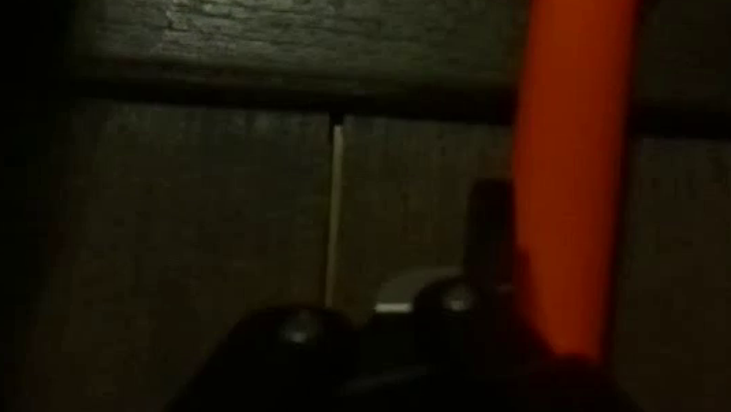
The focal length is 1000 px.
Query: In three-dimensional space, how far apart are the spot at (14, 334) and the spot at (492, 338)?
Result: ~10.7cm.
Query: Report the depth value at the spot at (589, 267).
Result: ~17.2cm.
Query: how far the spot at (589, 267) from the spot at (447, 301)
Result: ~5.7cm.
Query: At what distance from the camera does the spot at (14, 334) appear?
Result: ~19.1cm.
